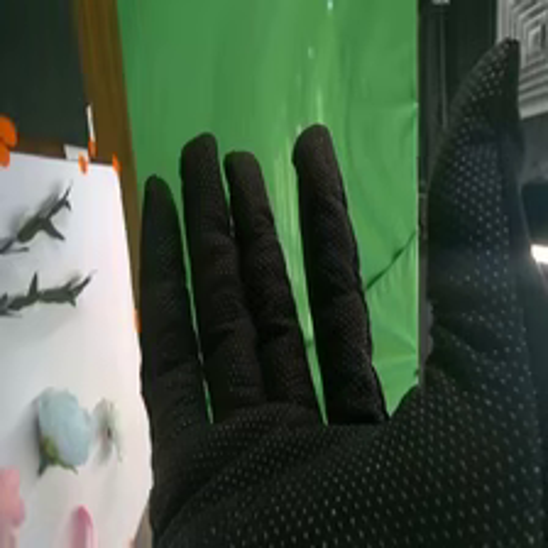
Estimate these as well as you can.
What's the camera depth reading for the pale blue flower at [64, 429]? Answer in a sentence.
It's roughly 25.3 centimetres from the lens.
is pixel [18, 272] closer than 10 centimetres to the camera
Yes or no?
no
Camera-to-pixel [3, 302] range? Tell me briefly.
22.3 centimetres.
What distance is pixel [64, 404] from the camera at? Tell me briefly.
Roughly 26.2 centimetres.
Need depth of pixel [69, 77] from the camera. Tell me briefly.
About 32.5 centimetres.
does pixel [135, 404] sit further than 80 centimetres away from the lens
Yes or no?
no
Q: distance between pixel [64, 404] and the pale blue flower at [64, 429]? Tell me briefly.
About 1.5 centimetres.
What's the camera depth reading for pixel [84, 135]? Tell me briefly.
Close to 34.6 centimetres.
